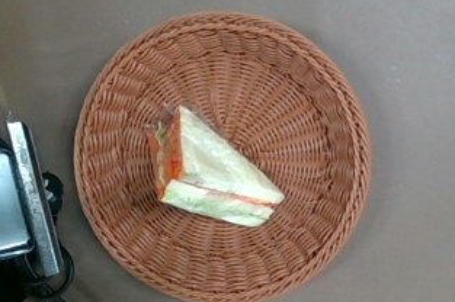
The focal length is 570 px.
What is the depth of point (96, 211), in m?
0.565
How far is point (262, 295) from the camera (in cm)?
58.1
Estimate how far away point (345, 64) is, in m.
0.594
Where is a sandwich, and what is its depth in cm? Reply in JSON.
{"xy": [215, 172], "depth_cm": 50.8}
